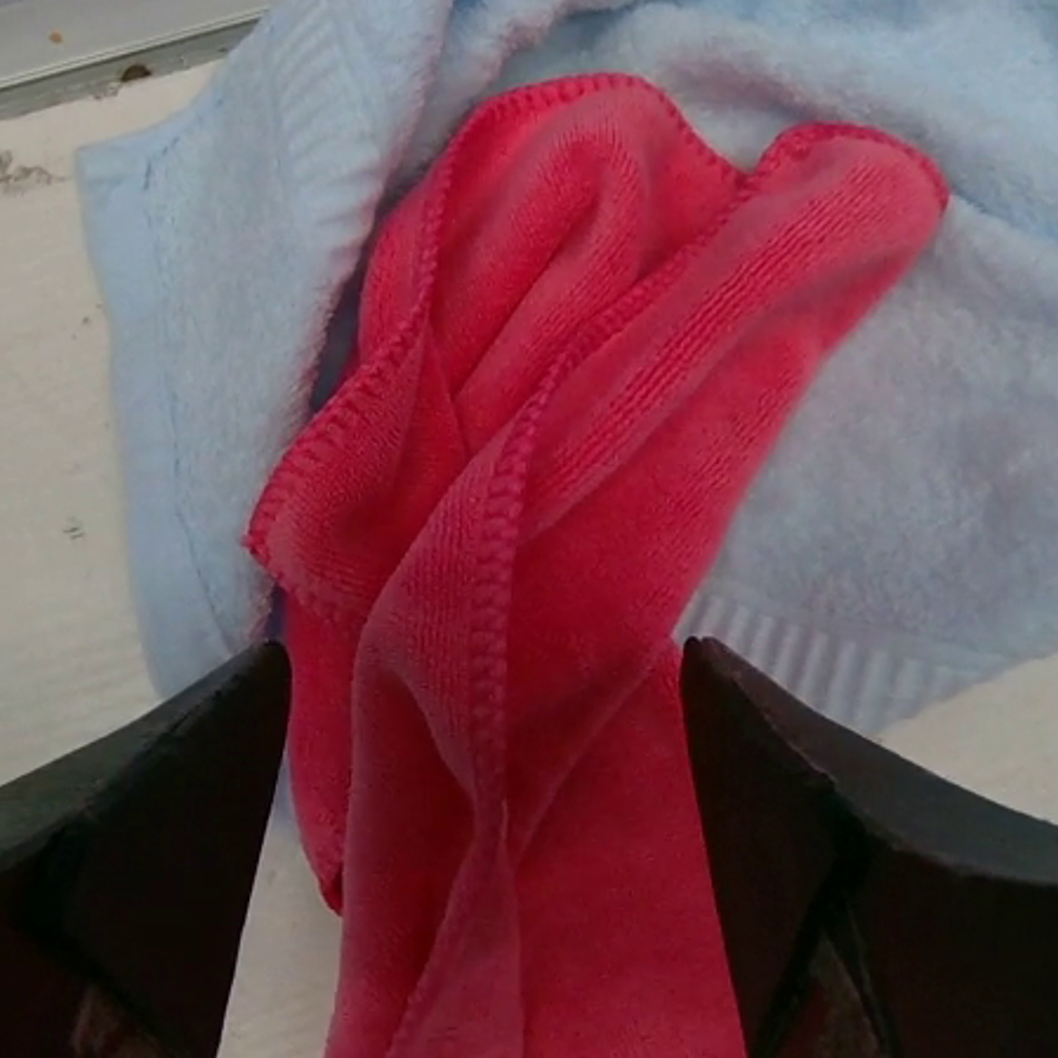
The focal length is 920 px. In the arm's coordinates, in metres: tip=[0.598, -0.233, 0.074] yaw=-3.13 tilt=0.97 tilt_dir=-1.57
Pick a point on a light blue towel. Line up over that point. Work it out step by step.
Light blue towel: pixel (960, 510)
Where the gripper would land: (487, 651)
Gap right in the image ≈ 0.096 m
Gap up in the image ≈ 0.028 m
Image right, in the arm's axes = (cos(yaw), sin(yaw)) = (cos(-3.13), sin(-3.13)) = (-1.000, -0.012)
Image up, in the arm's axes = (-sin(yaw), cos(yaw)) = (0.012, -1.000)
Move = gap right * image right + gap up * image up = 0.096 * (-1.000, -0.012) + 0.028 * (0.012, -1.000) = (-0.096, -0.029) m
Target = tip + move = (0.598, -0.233) + (-0.096, -0.029) = (0.502, -0.262) m
Length of the move = sqrt((-0.096)^2 + (-0.029)^2) = 0.100 m
Lined up before moving (within 0.02 m)? 0.100 >= 0.02, so no
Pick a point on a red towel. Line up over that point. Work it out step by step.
Red towel: pixel (604, 309)
Where the gripper would land: (487, 651)
Gap right in the image ≈ 0.022 m
Gap up in the image ≈ 0.066 m
Image right, in the arm's axes = (cos(yaw), sin(yaw)) = (cos(-3.13), sin(-3.13)) = (-1.000, -0.012)
Image up, in the arm's axes = (-sin(yaw), cos(yaw)) = (0.012, -1.000)
Move = gap right * image right + gap up * image up = 0.022 * (-1.000, -0.012) + 0.066 * (0.012, -1.000) = (-0.021, -0.066) m
Target = tip + move = (0.598, -0.233) + (-0.021, -0.066) = (0.577, -0.299) m
Length of the move = sqrt((-0.021)^2 + (-0.066)^2) = 0.069 m
Lined up before moving (within 0.02 m)? 0.069 >= 0.02, so no
